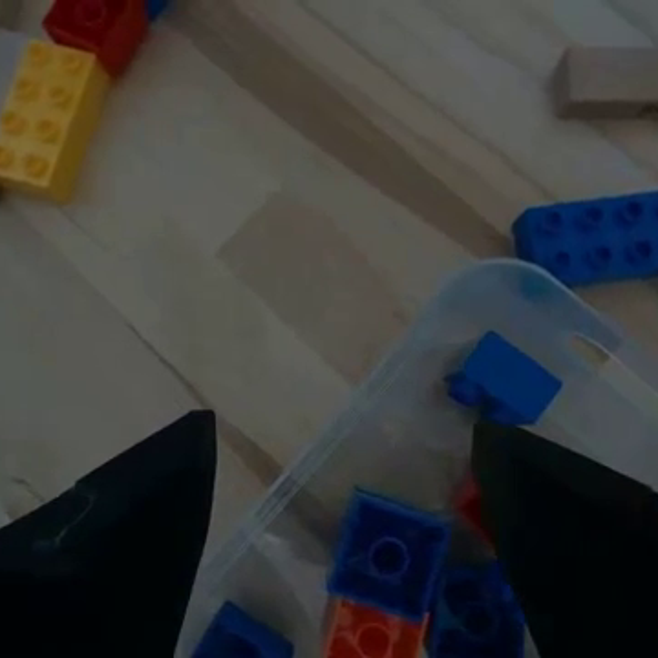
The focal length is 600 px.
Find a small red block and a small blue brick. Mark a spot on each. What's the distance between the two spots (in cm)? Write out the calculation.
Small red block: pixel (94, 28), depth ≈ 25.4 cm
Small blue brick: pixel (616, 238), depth ≈ 23.3 cm
Offset in the image plane ≈ 23.3 cm
Depth offset = 25.4 - 23.3 = 2.1 cm
Total distance = √(offset in the image plane² + depth offset²) = √(23.3² + 2.1²) = 23.4 cm
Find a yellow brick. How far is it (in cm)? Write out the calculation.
Location: (48, 117)
Edge pixels: (22, 191), (73, 50)
Apparent span = √((73 - 22)² + (191 - 50)²) = 150 px
Physical span ≈ 6.5 cm
Depth = focal length · physical span / apparent span = 600 · 6.5 / 150 = 26.0 cm
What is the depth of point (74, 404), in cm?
25.3
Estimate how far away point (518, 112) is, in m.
0.264
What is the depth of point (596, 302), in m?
0.250
